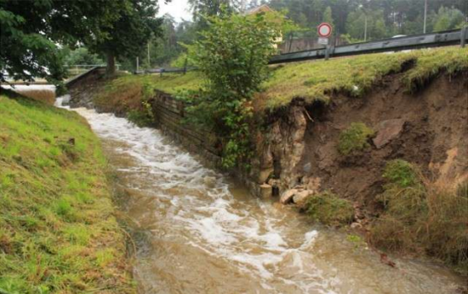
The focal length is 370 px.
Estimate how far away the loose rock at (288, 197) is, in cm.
649.2
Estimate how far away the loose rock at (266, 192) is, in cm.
703.1
